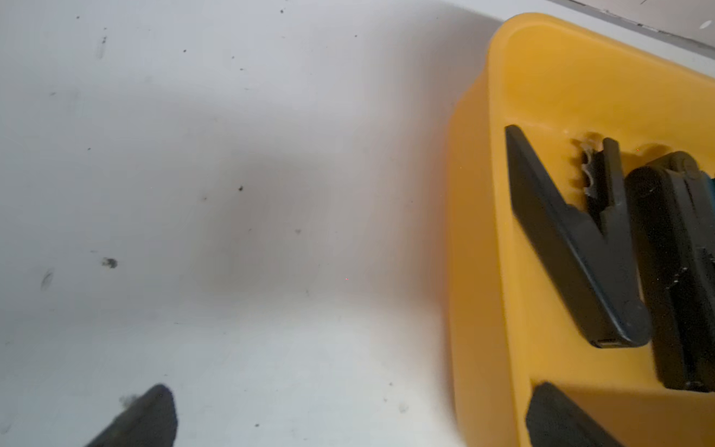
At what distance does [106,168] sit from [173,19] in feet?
0.311

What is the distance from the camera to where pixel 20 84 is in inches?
6.75

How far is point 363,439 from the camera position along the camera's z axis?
18.4cm

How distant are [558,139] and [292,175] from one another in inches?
8.13

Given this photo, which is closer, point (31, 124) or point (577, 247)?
point (31, 124)

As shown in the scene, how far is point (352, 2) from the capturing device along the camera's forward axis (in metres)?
0.254

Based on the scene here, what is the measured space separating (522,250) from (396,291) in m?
0.093

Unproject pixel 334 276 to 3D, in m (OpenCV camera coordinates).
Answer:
(-0.013, 0.026, 0.200)

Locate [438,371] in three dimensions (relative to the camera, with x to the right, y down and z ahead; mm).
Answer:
(44, 74, 206)

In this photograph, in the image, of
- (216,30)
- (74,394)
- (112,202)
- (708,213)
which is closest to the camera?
(74,394)

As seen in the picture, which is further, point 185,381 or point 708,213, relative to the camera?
point 708,213

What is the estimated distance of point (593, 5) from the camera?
38.7cm

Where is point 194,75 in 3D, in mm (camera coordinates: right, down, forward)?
(-94, -80, 202)

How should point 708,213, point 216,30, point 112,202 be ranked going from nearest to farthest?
point 112,202, point 216,30, point 708,213

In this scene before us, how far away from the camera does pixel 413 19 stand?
269 millimetres

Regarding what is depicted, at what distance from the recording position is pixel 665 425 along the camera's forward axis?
9.64 inches

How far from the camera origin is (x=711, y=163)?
1.034 ft

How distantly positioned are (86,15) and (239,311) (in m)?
0.174

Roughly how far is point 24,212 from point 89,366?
71 mm

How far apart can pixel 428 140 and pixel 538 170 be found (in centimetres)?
7.0

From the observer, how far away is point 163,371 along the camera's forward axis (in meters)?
0.164

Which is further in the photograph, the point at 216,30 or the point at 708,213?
the point at 708,213

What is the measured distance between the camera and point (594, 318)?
227 millimetres
